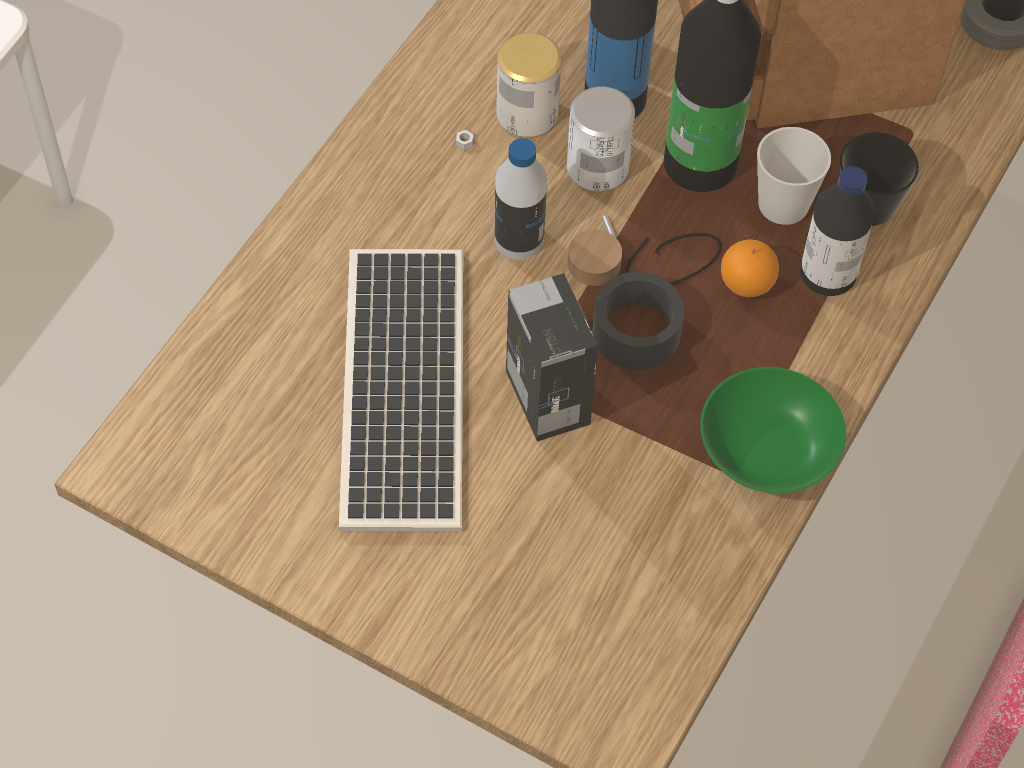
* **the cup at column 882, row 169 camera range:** 2.44 m.
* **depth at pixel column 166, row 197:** 3.57 m.
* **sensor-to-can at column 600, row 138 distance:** 2.36 m.
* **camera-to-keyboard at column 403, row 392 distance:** 2.29 m.
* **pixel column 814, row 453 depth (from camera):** 2.26 m.
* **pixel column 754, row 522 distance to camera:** 2.23 m.
